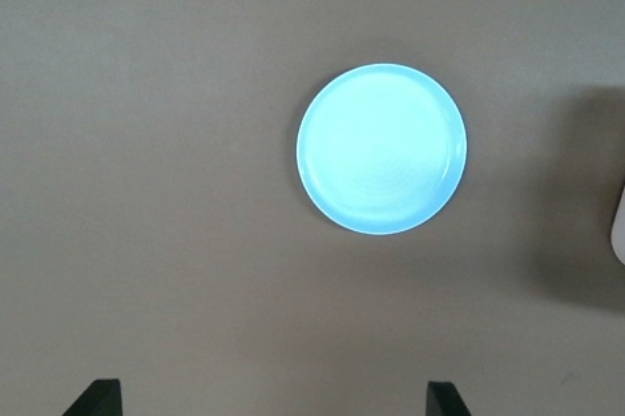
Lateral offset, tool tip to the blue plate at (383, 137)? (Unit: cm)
right by 9.6
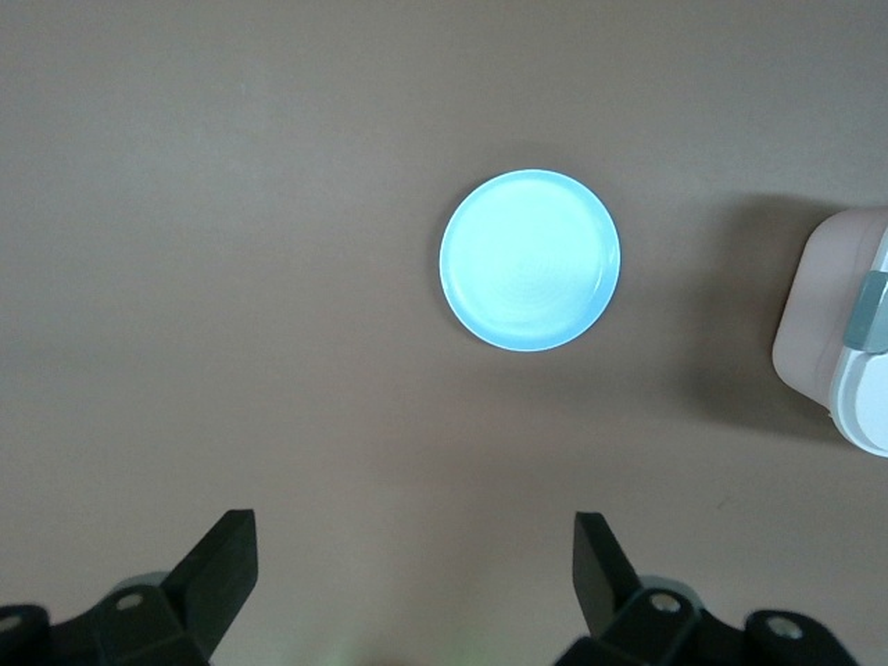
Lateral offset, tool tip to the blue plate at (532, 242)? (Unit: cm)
right by 9.7
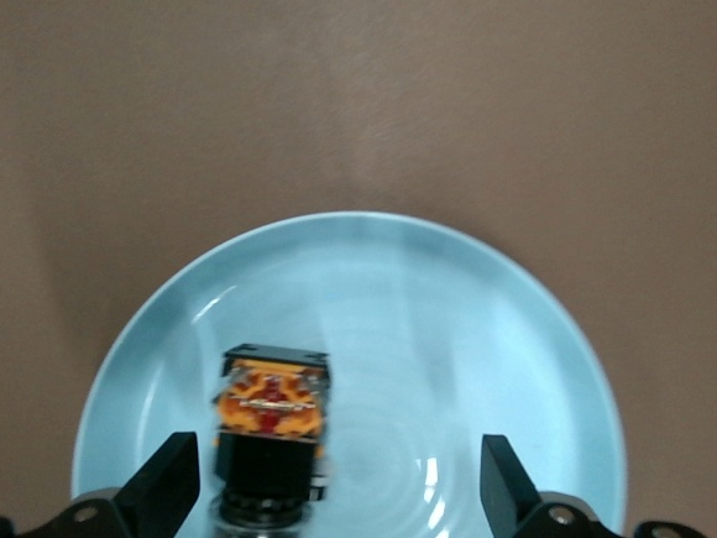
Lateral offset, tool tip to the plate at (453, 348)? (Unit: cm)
right by 4.1
